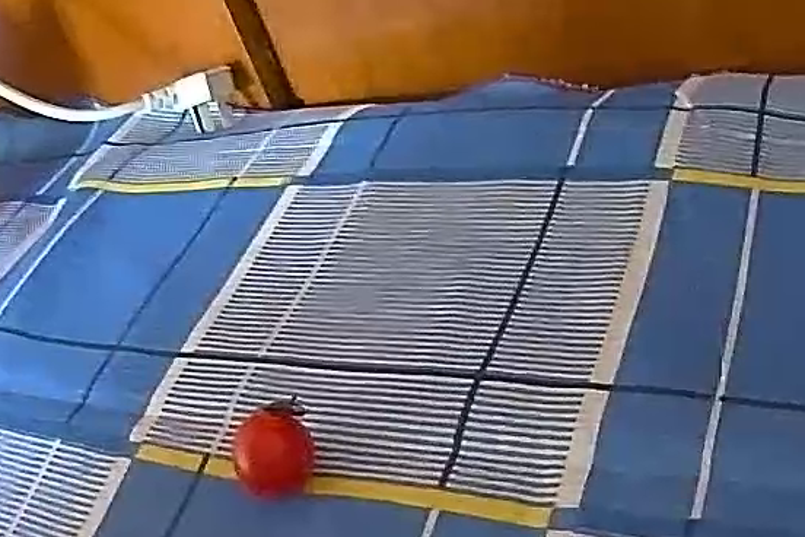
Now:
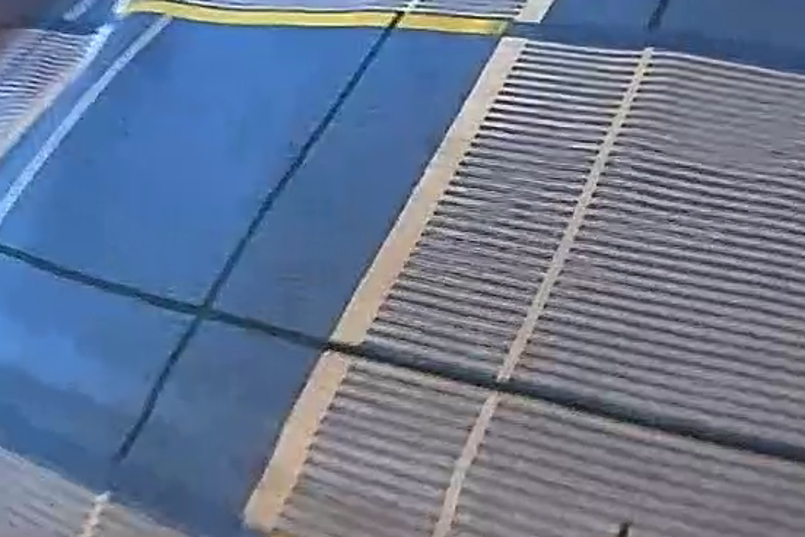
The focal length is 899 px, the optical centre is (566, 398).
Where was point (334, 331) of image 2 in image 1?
[182, 348]
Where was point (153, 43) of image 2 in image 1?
[91, 207]
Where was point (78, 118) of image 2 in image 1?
[46, 254]
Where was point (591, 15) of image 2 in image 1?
[338, 167]
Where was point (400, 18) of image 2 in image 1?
[233, 181]
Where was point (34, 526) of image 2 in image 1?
[15, 463]
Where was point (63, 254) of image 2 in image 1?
[37, 328]
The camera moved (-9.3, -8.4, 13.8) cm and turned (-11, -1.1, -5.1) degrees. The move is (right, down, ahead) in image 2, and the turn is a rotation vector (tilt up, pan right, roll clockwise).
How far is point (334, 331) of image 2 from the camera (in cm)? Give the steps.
In image 1: (182, 348)
Lens distortion: too large to triangulate
Depth: about 19.7 cm
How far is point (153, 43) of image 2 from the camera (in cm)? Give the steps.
In image 1: (91, 207)
Lens distortion: too large to triangulate
Depth: about 27.1 cm
